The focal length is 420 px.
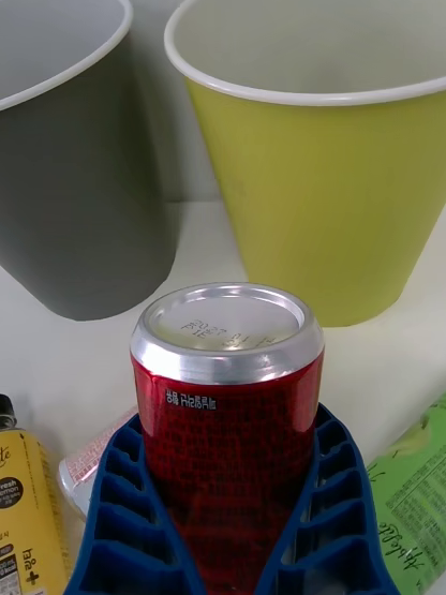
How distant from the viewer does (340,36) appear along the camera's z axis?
1.053ft

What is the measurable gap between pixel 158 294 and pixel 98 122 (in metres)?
0.193

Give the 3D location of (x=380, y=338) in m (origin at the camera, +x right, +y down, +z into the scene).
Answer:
(0.135, 0.035, 0.361)

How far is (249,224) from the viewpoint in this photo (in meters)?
0.298

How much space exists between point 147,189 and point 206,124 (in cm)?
12.5

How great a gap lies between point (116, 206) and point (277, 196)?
0.457ft

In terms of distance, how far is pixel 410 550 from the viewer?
220 mm

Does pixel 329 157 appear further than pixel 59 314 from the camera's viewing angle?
No

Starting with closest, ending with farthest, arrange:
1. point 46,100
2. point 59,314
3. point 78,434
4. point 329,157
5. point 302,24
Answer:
point 329,157 < point 46,100 < point 302,24 < point 78,434 < point 59,314

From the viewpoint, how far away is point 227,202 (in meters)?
0.303

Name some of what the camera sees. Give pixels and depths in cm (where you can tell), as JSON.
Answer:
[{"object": "red can", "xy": [227, 388]}, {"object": "yellow bottle", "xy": [12, 519], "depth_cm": 26.2}]

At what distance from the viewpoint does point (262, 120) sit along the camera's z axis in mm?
201

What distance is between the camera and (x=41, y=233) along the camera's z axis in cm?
31.0

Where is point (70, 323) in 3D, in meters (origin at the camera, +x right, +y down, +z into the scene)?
(-0.152, 0.025, 0.422)

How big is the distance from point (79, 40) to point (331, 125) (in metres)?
0.269

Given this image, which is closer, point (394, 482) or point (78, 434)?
point (394, 482)

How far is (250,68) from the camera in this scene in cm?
32.0

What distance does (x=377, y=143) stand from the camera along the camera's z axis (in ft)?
0.653
